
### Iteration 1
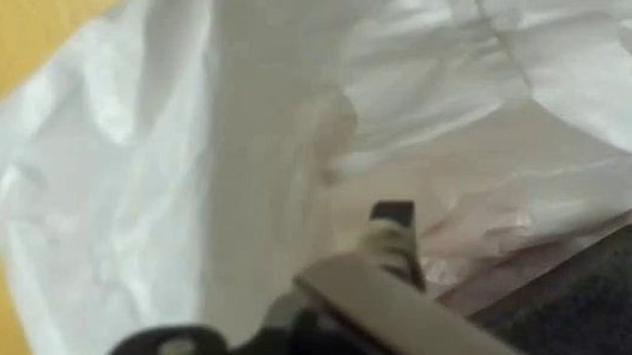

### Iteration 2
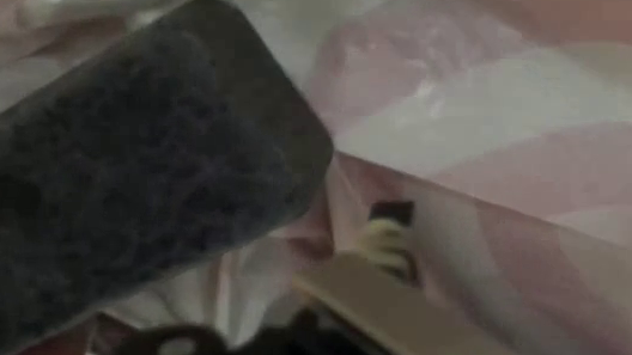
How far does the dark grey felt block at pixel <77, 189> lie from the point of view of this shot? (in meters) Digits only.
0.205

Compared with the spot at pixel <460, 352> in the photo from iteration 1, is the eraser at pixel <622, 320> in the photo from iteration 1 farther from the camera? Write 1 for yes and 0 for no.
1

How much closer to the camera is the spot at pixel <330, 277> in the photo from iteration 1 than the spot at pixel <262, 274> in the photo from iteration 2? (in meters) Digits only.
0.131

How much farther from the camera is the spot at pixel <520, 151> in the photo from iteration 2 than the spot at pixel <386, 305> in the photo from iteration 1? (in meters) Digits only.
0.105

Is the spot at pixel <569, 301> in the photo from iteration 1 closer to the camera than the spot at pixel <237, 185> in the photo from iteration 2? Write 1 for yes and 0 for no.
0

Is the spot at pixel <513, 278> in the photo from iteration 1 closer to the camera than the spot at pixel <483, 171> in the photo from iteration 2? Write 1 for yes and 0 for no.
0

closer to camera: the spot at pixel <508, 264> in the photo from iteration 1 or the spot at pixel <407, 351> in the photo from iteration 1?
spot at pixel <407, 351> in the photo from iteration 1

